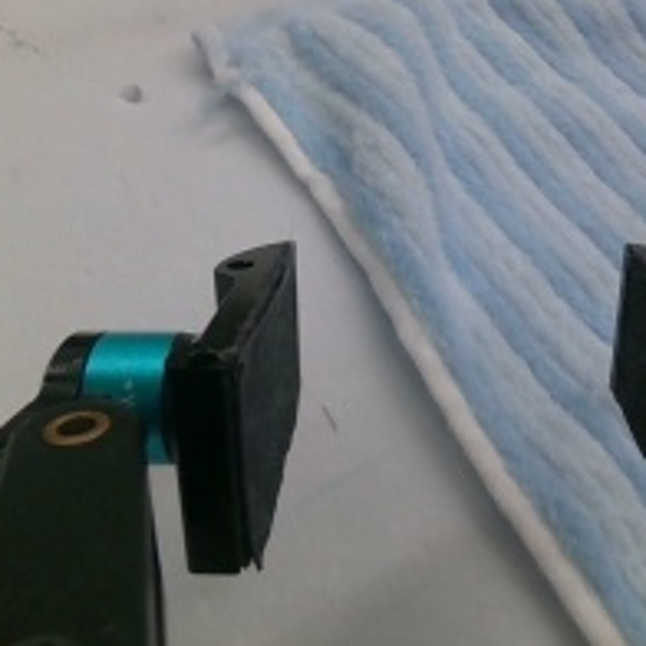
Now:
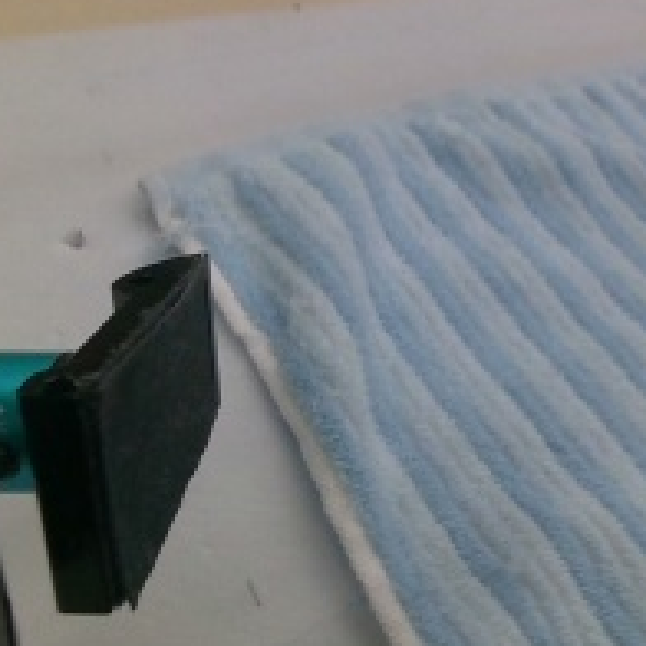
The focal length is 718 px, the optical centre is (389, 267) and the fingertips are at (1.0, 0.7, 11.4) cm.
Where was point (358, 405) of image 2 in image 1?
[428, 238]
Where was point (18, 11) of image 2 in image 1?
out of view
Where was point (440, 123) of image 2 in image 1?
out of view
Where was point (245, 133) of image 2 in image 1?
out of view
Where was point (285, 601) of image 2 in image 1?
[360, 427]
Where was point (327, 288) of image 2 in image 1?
[391, 125]
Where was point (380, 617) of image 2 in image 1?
[460, 436]
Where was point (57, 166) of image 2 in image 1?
[110, 26]
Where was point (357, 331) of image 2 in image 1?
[424, 167]
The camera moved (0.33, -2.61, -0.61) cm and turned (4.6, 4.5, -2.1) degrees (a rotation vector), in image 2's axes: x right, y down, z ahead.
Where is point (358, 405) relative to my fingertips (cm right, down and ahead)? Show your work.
In image 1: (428, 238)
Lens distortion: small
Without the rotation = (428, 238) rotated by (-4.6, -4.5, 2.1) degrees = (372, 296)
Parallax in y = 296 - 405 = -109 px
Pixels from centre = 296 - 267 = 29 px
Depth = (focal length * move down - pixels from centre * move ahead) / parallax = (718 * (-2.61) - 29 * (-0.61)) / (-109) = (-1873.98 - (-17.69)) / (-109) = -1856.29 / (-109) = 17.0 cm
Right of the camera = (x - centre x) * depth / focal length = (358 - 389) * 17.0 / 718 = -0.7 cm
Down from the camera = (y - centre y) * depth / focal length = (405 - 267) * 17.0 / 718 = 3.3 cm
From the fingertips = (right, down, depth) - fingertips = (-0.7, 3.3, 17.0) - (1.0, 0.7, 11.4) = (-1.7, 2.6, 5.6) cm
If I closed now, would that point be between the fingertips? no
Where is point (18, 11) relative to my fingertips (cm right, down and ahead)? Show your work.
In image 1: out of view, so can't triangulate
Depth ≈ 24.9 cm
Right of the camera ≈ -13.0 cm
Down from the camera ≈ -9.0 cm
From the fingertips = (right, down, depth) - fingertips = (-13.0, -9.0, 24.9) - (1.0, 0.7, 11.4) = (-14.0, -9.7, 13.5) cm
If I closed now, would that point be between the fingertips? no
